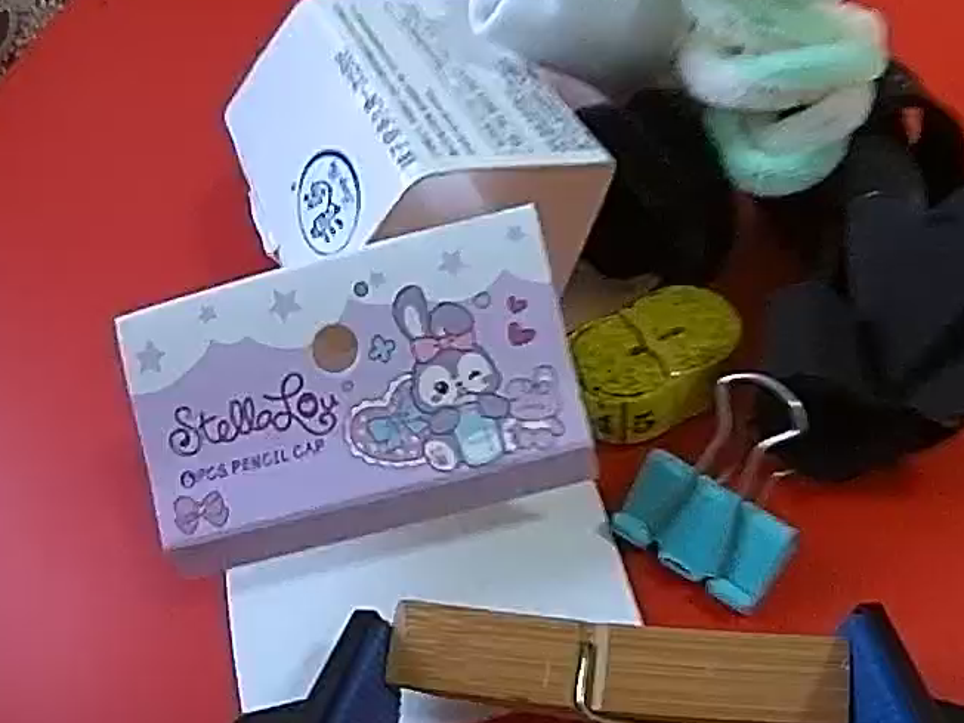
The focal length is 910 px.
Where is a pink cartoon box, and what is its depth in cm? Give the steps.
Location: (392, 383)
Opposite edges: (321, 260), (385, 527)
Size in pixels = sqrt((385 - 321)^2 + (527 - 260)^2) = 275 px
Actual size: about 3.8 cm
Depth = focal length * actual size / size in pixels = 910 * 3.8 / 275 = 12.6 cm
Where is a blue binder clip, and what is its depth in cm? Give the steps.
Location: (697, 516)
Opposite edges: (676, 572), (791, 391)
Size in pixels = sqrt((791 - 676)^2 + (572 - 391)^2) = 214 px
Actual size: about 3.2 cm
Depth = focal length * actual size / size in pixels = 910 * 3.2 / 214 = 13.6 cm
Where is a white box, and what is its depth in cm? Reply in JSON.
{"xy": [376, 116], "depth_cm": 12.9}
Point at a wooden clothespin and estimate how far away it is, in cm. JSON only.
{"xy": [754, 689], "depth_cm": 11.2}
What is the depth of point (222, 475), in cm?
11.9
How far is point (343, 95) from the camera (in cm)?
13.5
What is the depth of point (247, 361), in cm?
11.9
